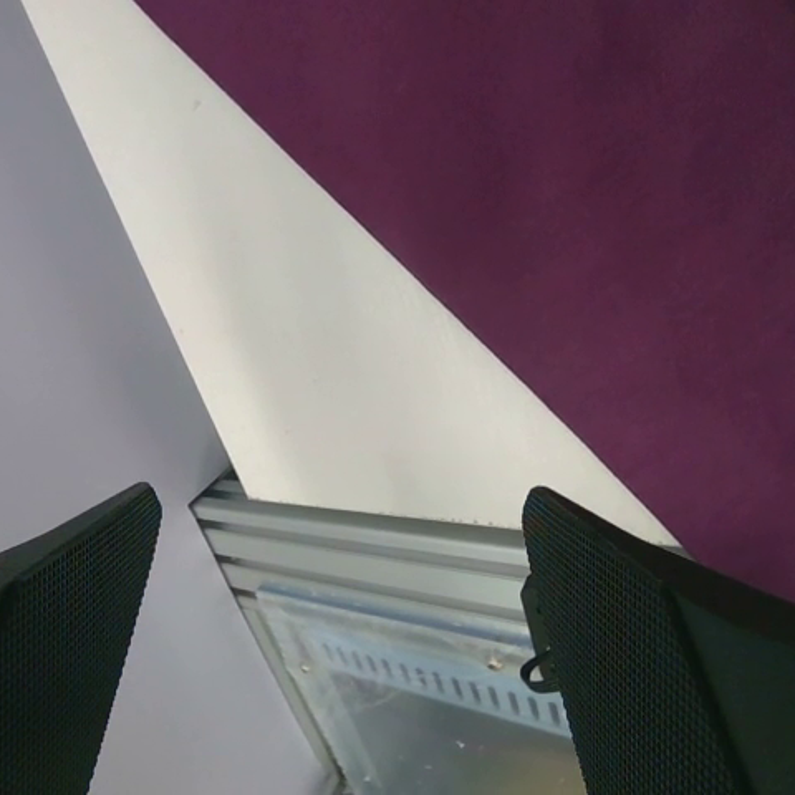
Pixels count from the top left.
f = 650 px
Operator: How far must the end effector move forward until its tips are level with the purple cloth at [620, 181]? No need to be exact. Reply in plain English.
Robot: Depth-wise, along the approach, the purple cloth lies in front of the fingers by 89 millimetres.
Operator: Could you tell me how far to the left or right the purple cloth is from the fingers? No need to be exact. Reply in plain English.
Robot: The side-to-side move that centers the gripper on the purple cloth is 80 millimetres to the right.
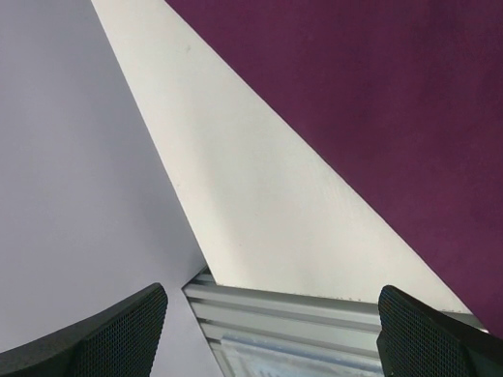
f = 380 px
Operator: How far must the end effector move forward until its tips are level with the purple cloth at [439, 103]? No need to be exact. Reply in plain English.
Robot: Depth-wise, along the approach, the purple cloth at [439, 103] lies in front of the fingers by 88 millimetres.
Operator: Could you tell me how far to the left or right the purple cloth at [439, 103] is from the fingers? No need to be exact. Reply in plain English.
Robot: The side-to-side move that centers the gripper on the purple cloth at [439, 103] is 82 millimetres to the right.
